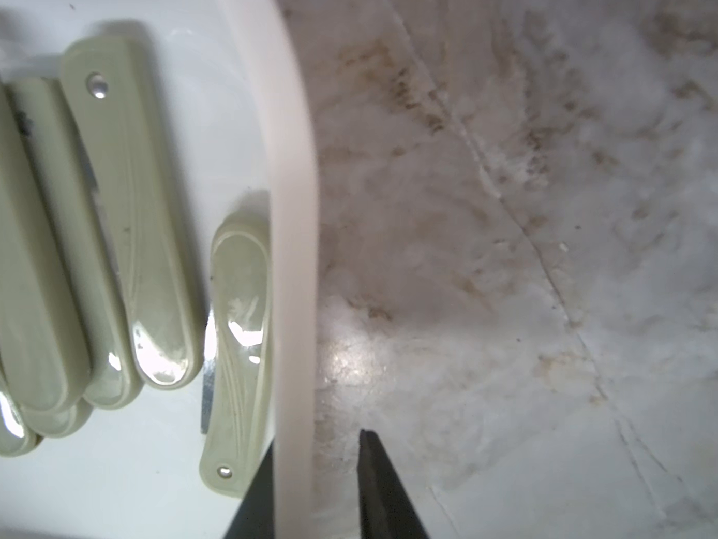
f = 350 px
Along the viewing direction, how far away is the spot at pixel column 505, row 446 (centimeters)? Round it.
Around 14 cm
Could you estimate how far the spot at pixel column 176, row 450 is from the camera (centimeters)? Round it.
Around 13 cm
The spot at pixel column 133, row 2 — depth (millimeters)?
Around 87 mm
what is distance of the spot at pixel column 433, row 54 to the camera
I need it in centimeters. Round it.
Around 10 cm
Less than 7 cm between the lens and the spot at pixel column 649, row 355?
Nope
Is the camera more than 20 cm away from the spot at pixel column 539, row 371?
Nope
